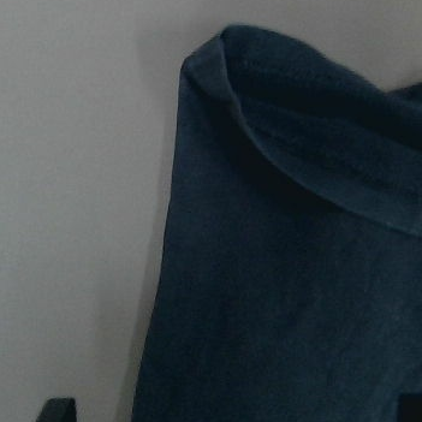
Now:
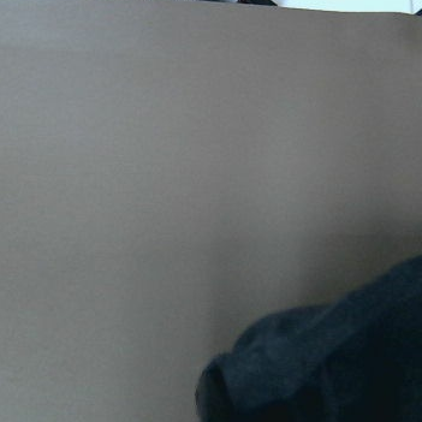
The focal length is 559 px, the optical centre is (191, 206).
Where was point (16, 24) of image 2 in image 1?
out of view
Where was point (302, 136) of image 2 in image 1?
out of view
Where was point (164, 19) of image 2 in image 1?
out of view
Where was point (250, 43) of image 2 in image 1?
out of view
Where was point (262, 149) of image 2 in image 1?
out of view
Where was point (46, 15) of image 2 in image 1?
out of view
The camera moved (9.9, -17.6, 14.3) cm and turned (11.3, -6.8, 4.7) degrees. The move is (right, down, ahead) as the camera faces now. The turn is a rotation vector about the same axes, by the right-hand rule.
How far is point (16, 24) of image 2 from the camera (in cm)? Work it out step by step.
Same point in image 1: out of view, so can't triangulate
Depth by eye ≈ 27.8 cm
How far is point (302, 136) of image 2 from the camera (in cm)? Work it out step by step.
Same point in image 1: out of view, so can't triangulate
Depth by eye ≈ 26.7 cm
